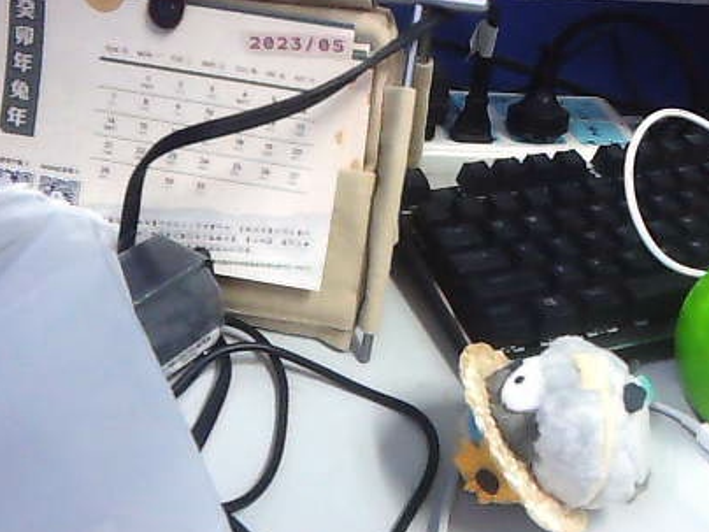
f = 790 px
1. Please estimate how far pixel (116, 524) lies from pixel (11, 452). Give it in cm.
4.5
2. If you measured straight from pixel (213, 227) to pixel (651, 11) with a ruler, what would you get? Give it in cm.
37.7
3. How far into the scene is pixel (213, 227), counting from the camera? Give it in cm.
35.2
